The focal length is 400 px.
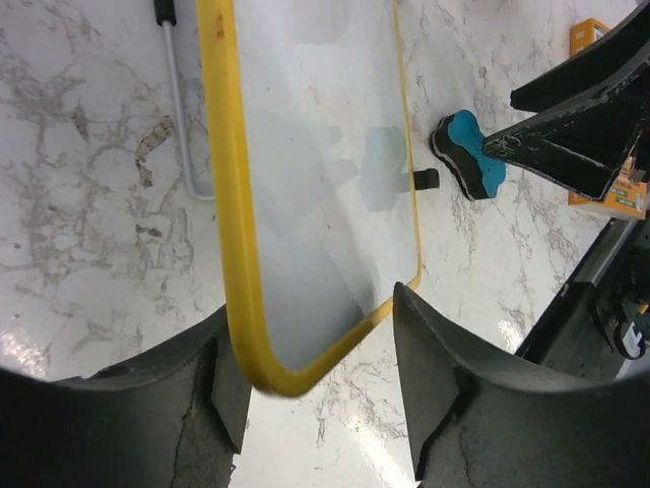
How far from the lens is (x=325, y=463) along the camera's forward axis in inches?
10.11

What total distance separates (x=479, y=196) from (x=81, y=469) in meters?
0.32

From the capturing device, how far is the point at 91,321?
192 millimetres

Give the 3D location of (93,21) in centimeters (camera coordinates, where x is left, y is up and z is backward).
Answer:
(11.8, 11.1, -19.5)

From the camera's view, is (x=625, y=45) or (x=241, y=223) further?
(x=625, y=45)

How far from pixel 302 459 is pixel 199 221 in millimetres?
160

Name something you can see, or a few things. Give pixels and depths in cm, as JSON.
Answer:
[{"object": "thin grey marker", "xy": [178, 113], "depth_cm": 21.4}]

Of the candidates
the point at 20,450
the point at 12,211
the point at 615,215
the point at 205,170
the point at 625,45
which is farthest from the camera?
the point at 615,215

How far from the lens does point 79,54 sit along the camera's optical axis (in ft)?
0.63

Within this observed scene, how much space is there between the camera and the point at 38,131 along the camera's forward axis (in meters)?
0.18

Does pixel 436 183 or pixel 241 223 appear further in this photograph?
pixel 436 183

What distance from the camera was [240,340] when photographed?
8.1 centimetres

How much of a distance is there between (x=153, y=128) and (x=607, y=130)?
0.25 meters

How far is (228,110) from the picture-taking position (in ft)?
0.26

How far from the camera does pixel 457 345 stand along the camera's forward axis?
0.287ft

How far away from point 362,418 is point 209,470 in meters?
0.20

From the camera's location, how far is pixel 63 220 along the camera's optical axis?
0.19 m

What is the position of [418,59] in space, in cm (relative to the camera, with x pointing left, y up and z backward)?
(-6.9, 14.6, -31.1)
